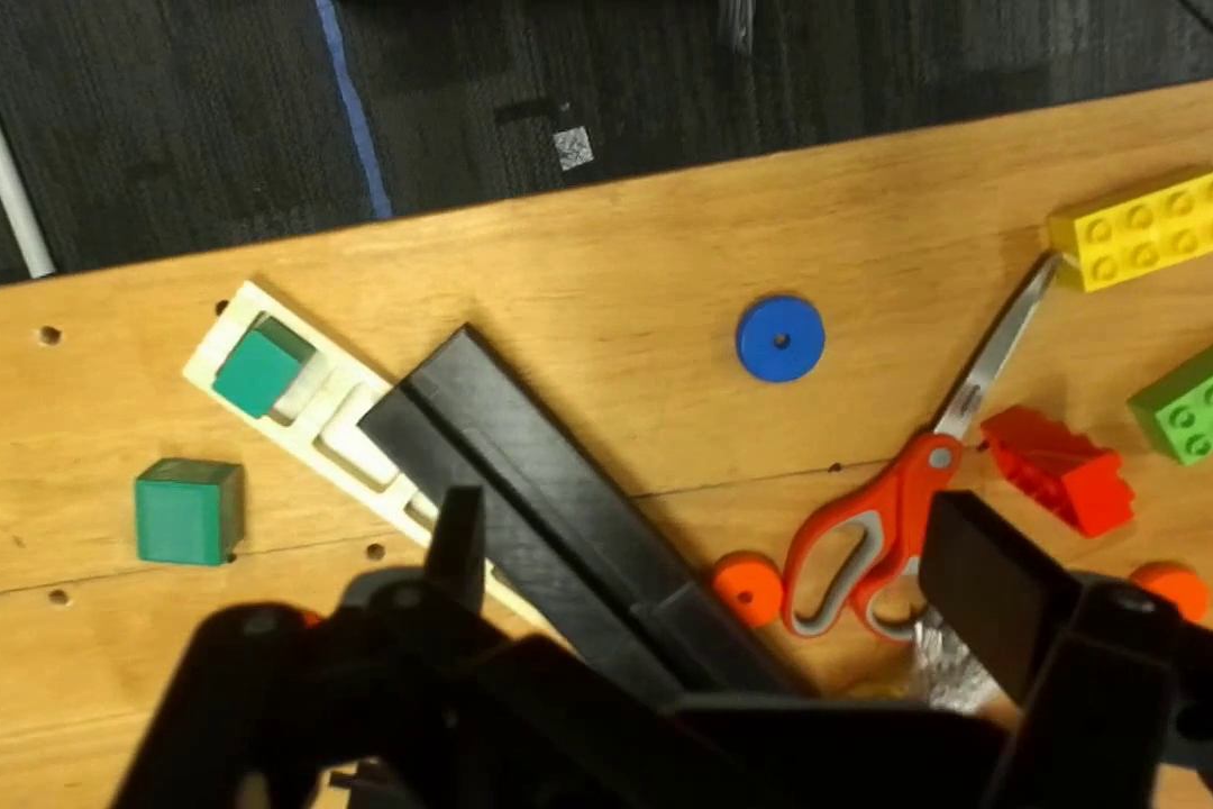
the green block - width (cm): 2.7
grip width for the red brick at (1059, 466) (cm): 3.4
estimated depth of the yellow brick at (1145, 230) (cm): 33.6
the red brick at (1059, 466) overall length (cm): 7.0
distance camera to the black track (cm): 36.9
